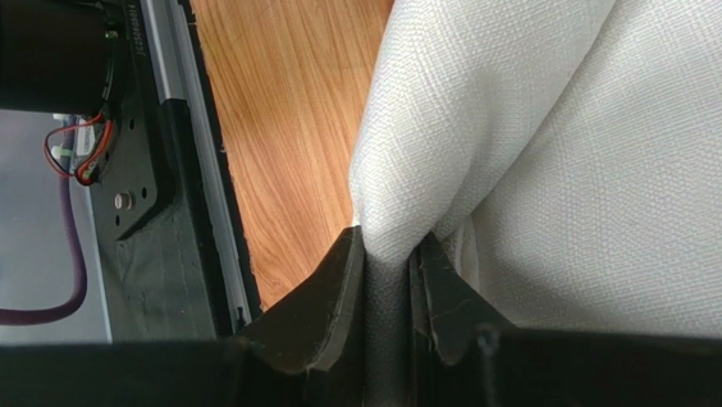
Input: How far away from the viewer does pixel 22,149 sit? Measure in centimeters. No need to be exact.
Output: 50
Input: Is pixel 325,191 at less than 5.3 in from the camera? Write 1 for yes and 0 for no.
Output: 0
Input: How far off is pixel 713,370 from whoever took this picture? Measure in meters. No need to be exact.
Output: 0.03
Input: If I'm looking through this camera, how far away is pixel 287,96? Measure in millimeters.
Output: 216
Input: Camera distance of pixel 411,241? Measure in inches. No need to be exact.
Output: 5
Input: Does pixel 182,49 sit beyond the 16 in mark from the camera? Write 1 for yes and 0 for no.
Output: 0
